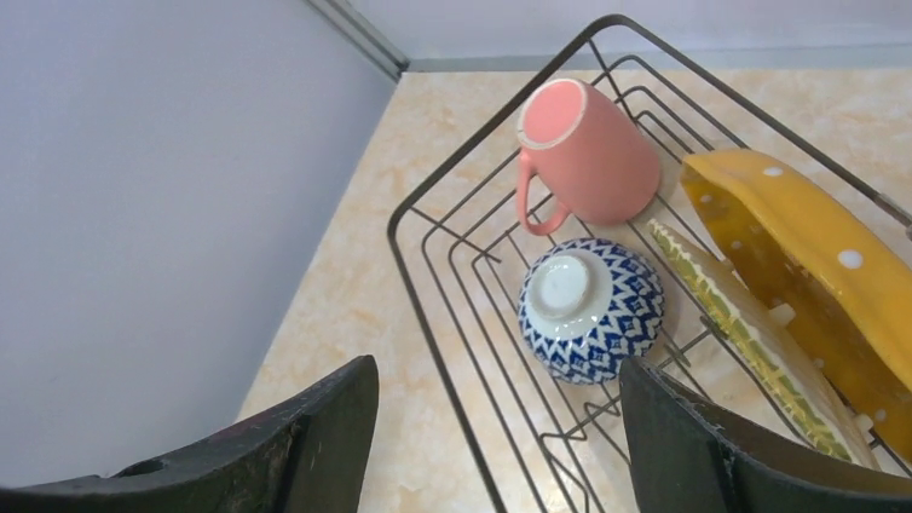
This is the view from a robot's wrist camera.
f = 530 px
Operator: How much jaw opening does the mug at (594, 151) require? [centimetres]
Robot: Looks like 10.4 cm.
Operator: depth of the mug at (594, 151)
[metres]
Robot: It's about 0.360 m away.
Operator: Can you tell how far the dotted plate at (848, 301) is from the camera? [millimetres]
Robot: The camera is 167 mm from the dotted plate at (848, 301).
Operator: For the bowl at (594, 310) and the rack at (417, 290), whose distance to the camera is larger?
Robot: My answer is the rack.
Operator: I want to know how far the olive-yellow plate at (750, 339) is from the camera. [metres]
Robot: Roughly 0.210 m.
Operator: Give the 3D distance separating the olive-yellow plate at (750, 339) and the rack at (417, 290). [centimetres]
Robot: The distance is about 40.9 cm.
